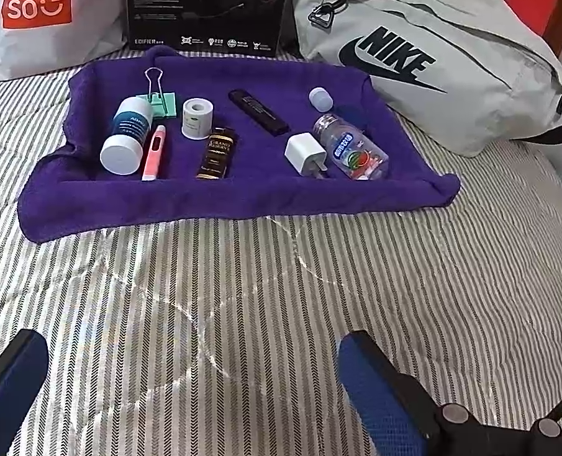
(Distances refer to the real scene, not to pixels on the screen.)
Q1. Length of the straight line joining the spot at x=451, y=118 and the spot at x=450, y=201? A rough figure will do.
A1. roughly 0.12 meters

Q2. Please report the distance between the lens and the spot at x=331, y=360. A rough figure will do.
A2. 0.25 meters, roughly.

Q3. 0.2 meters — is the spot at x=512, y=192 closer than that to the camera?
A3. Nope.

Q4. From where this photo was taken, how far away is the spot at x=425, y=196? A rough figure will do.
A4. About 0.34 meters from the camera.

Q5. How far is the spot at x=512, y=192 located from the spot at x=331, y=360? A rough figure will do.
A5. They're about 0.36 meters apart.

